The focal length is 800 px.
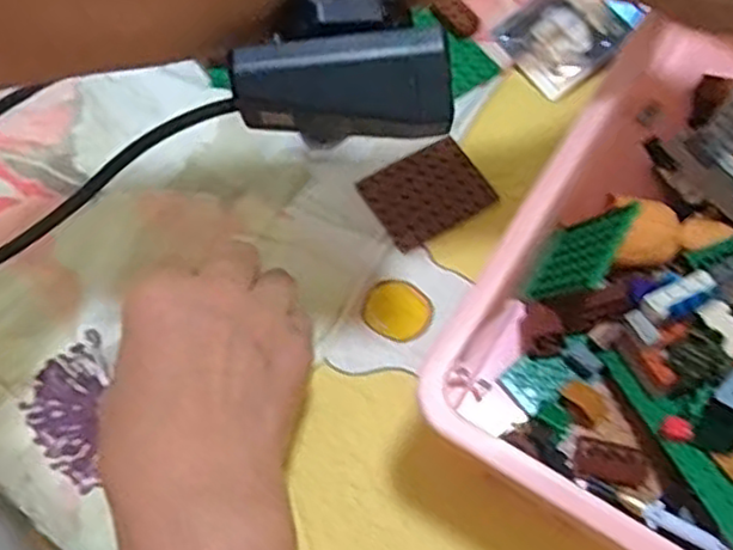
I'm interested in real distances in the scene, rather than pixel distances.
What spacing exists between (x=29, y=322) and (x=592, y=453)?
0.27 m

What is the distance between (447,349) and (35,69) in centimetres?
16.3

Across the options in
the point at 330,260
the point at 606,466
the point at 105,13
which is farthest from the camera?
the point at 330,260

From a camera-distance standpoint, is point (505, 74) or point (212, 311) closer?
point (212, 311)

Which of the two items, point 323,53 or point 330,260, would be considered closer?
point 323,53

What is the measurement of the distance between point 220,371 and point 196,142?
6.89 inches

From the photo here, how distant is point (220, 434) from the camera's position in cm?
28.7

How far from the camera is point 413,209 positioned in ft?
1.38

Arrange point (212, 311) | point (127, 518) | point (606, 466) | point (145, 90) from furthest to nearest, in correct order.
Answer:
point (145, 90) > point (606, 466) > point (212, 311) > point (127, 518)

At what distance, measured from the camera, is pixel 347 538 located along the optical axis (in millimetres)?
354

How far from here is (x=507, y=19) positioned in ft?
1.58

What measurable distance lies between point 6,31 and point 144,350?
4.87 inches

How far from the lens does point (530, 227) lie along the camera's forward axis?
0.973 ft

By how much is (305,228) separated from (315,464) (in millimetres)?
121

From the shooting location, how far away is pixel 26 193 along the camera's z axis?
1.377ft

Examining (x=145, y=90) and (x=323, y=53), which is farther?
(x=145, y=90)

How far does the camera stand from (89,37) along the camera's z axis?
0.24 m

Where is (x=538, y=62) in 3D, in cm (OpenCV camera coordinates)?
(10.1, -12.5, 46.5)

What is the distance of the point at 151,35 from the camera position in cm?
25.0

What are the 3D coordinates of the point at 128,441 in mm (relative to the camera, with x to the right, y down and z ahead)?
(-84, 59, 288)

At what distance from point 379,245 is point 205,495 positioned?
175 mm

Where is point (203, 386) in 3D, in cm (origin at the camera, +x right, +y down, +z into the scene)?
(-6.0, 4.1, 29.7)

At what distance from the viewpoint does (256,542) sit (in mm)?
268
